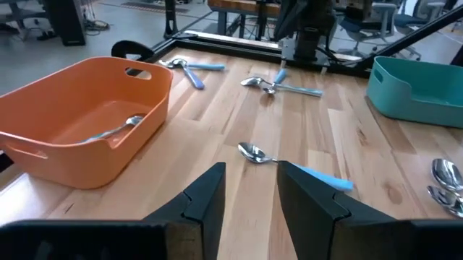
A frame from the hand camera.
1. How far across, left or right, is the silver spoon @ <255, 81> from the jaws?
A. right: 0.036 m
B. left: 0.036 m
A
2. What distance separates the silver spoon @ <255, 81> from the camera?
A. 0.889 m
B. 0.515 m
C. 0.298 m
B
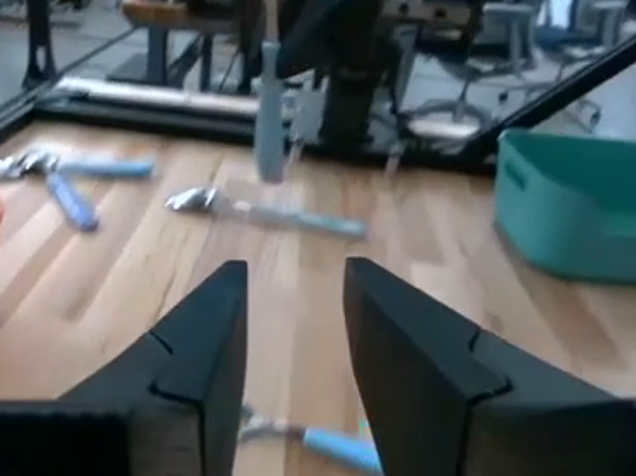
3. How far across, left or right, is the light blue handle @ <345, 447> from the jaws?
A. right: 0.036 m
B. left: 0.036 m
A
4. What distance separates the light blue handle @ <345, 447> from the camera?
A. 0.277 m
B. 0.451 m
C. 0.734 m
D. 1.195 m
A
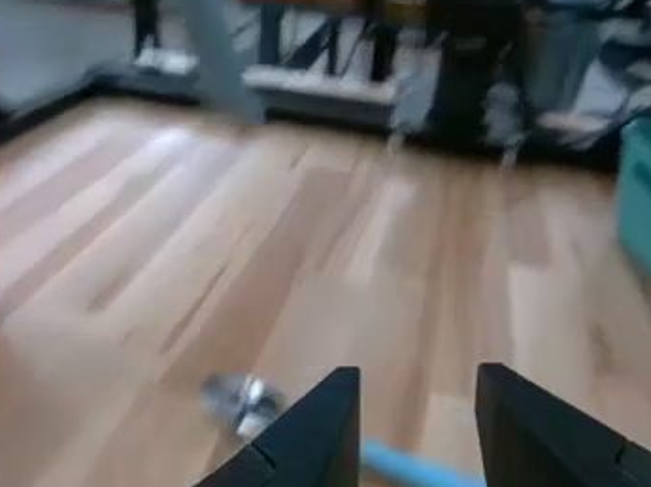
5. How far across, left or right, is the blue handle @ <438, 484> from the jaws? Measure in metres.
right: 0.017 m
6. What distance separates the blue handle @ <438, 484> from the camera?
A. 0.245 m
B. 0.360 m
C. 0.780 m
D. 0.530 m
A
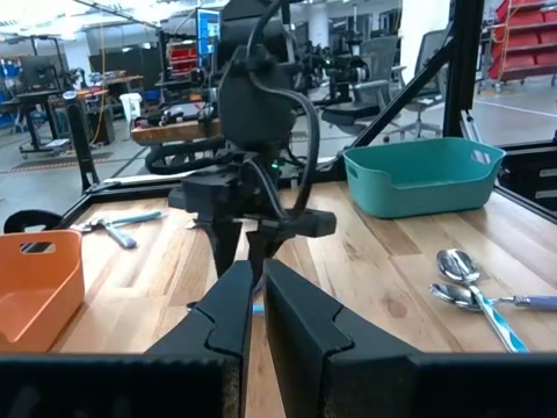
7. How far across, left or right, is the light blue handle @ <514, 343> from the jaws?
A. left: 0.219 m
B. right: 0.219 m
B
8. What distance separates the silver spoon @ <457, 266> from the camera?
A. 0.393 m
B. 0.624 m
A
